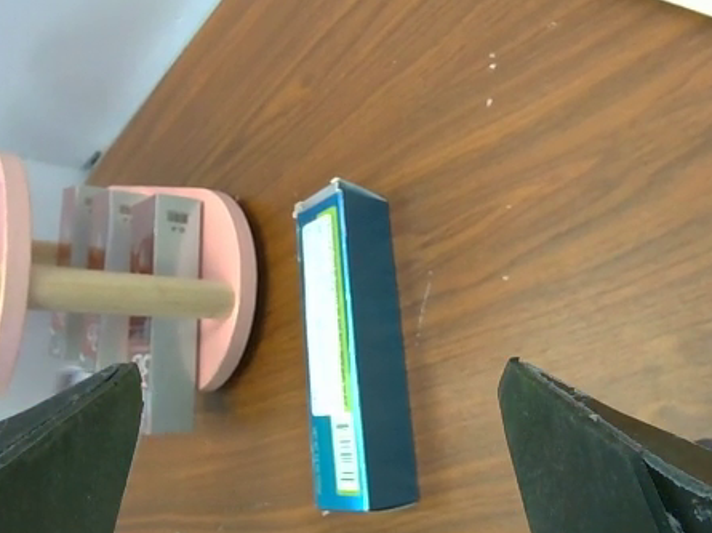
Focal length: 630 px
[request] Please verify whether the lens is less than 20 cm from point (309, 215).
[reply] nope
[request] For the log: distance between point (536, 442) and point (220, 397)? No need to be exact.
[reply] approx. 45 cm
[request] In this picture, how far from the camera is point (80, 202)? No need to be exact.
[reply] approx. 67 cm
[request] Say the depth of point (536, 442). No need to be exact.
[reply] approx. 13 cm
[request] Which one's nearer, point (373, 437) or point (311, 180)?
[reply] point (373, 437)
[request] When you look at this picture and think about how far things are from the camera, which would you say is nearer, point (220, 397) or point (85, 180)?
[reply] point (220, 397)
